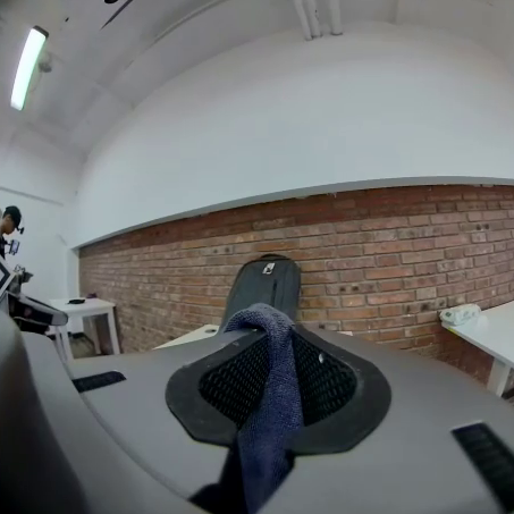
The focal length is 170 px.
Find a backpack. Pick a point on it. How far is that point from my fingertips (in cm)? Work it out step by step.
Where the fingertips would meet: pixel (269, 324), depth: about 10.7 cm
Backpack: pixel (264, 280), depth: about 70.2 cm
Ahead = object depth - fingertip depth = 70.2 - 10.7 = 59.5 cm
Right of the fingertips: about -5.8 cm
Down from the fingertips: about 10.1 cm
Distance = sqrt(ahead^2 + right^2 + down^2) = sqrt(59.5^2 + (-5.8)^2 + 10.1^2) = 60.6 cm
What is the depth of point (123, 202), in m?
1.117
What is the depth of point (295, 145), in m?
0.735
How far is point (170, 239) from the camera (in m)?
1.091
